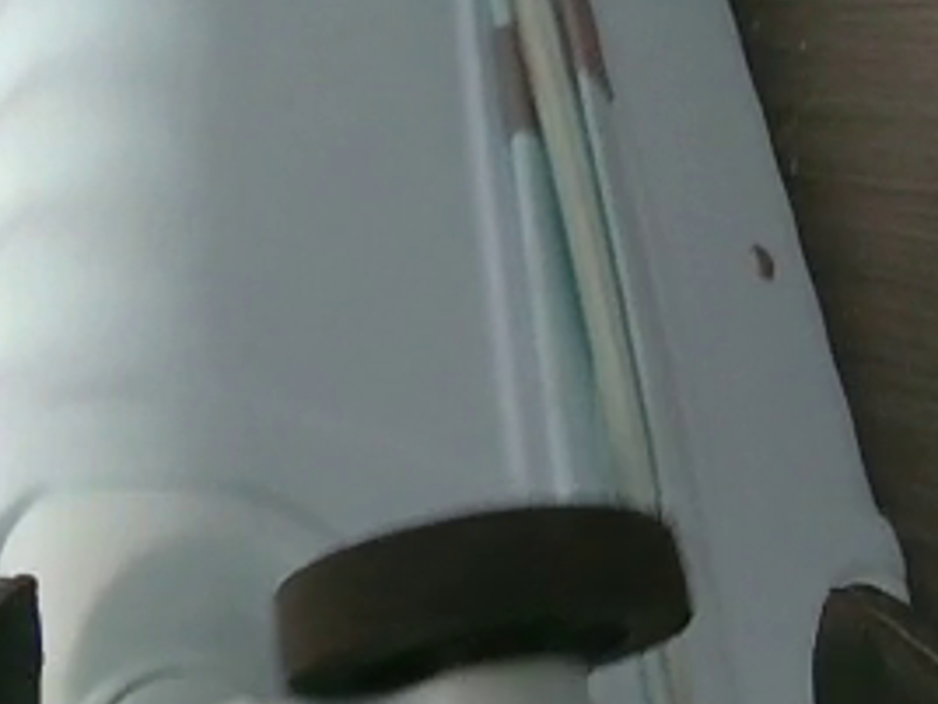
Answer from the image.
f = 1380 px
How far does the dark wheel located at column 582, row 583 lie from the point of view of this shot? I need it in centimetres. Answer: 16.7
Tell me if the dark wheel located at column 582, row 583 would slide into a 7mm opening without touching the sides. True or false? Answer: false
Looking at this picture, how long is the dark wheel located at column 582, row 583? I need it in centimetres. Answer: 5.1
